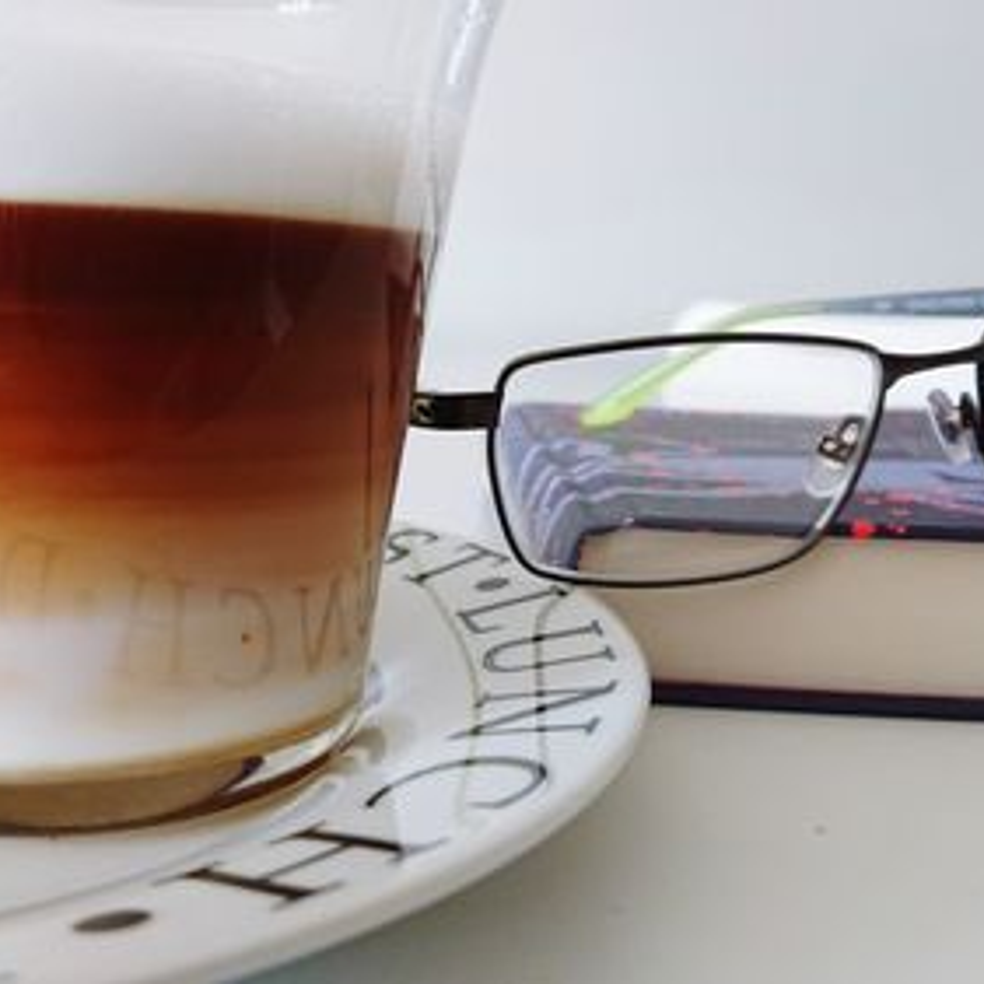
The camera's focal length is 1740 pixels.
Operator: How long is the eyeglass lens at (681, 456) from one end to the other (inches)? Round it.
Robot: approx. 2 inches
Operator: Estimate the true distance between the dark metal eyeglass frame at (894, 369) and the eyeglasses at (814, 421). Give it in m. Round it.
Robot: approx. 0.02 meters
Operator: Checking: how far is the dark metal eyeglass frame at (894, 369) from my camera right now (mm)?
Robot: approx. 246 millimeters
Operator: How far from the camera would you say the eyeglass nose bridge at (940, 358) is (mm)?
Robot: approx. 248 millimeters
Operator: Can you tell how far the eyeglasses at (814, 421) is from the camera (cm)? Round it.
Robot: approx. 26 centimeters
